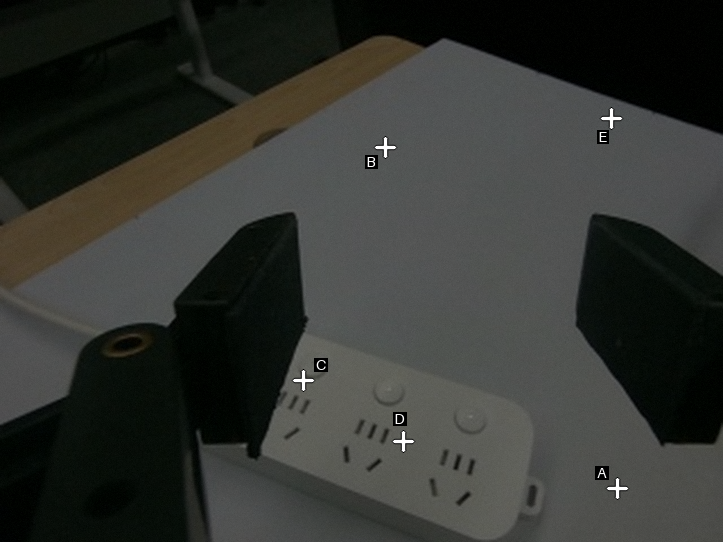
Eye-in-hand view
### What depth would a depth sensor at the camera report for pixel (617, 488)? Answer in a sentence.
Pixel (617, 488) sits 23.3 cm from the camera.

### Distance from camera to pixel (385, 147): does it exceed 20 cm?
yes

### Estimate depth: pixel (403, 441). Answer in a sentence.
Pixel (403, 441) appears at a camera distance of 22.9 cm.

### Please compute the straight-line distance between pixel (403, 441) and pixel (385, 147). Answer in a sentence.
distance from pixel (403, 441) to pixel (385, 147) is roughly 27.7 cm

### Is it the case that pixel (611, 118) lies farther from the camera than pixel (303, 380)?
yes

